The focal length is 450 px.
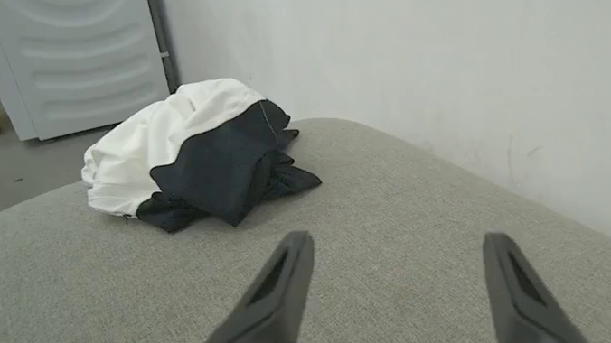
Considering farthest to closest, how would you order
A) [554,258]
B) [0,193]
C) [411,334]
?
[0,193], [554,258], [411,334]

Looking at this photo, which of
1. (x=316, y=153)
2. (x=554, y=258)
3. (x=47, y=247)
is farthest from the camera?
(x=316, y=153)

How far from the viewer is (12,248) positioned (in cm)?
44.7

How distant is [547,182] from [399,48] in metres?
0.315

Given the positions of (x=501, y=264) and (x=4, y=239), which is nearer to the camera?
(x=501, y=264)

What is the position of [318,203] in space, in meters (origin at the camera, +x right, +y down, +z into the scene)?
(0.012, 0.031, 0.425)

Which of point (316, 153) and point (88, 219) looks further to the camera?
point (316, 153)

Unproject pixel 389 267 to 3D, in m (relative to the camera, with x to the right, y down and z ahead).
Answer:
(0.062, 0.073, 0.330)

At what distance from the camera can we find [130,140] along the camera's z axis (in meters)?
0.475

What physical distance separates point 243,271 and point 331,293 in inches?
2.90

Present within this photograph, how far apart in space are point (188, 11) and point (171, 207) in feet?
3.868

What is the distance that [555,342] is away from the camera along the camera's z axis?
6.6 cm

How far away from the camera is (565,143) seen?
0.495m

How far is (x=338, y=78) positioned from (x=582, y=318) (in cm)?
68.6

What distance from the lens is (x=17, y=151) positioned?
1.592 metres

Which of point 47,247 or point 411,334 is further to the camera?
point 47,247

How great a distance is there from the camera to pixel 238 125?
444 mm

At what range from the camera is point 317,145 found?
571 millimetres

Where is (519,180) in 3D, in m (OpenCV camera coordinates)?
(0.290, 0.011, 0.571)

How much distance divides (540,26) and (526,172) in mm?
191

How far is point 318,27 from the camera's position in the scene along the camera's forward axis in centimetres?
88.3

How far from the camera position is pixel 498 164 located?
1.955ft

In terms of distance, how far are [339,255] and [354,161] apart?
188mm
